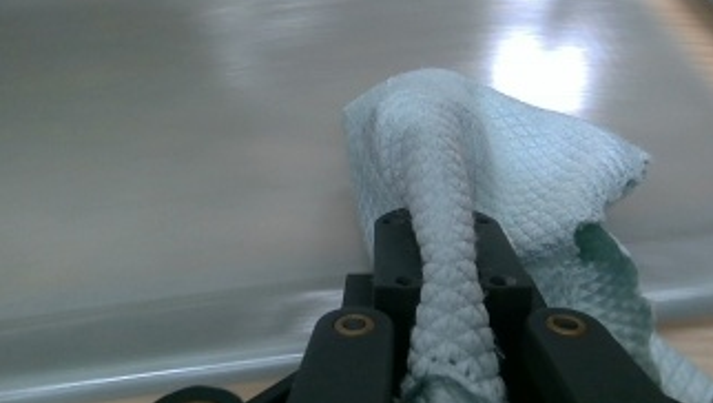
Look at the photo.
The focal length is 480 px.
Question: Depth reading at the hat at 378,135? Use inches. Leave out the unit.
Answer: Not visible.

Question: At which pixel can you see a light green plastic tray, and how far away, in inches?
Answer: Not in view.

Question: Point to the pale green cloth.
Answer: 490,167

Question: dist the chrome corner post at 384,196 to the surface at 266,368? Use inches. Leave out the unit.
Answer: Can't see any chrome corner post.

